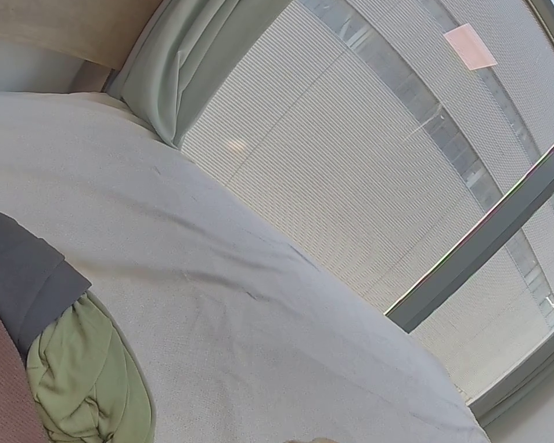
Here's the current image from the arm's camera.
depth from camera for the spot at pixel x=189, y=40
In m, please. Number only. 0.892
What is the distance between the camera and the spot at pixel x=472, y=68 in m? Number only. 1.147
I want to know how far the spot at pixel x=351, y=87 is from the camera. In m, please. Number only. 1.163
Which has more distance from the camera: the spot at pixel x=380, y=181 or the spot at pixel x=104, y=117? spot at pixel x=380, y=181
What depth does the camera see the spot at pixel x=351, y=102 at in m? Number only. 1.180
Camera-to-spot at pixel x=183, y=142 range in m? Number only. 1.142
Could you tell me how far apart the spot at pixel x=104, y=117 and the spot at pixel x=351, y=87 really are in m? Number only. 0.867
